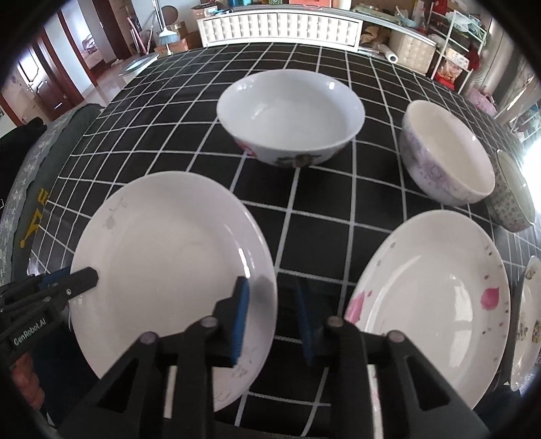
How far is the point at (401, 286) away from the point at (316, 267)? (in cm) Digits only.

6.6

Could you tell me how far apart the pink-flowered plate at (436, 303) and the point at (401, 140) really are? (in cm) Digits only.

14.2

Give me the range from the camera to the point at (293, 196). (in cm) Digits only.

16.4

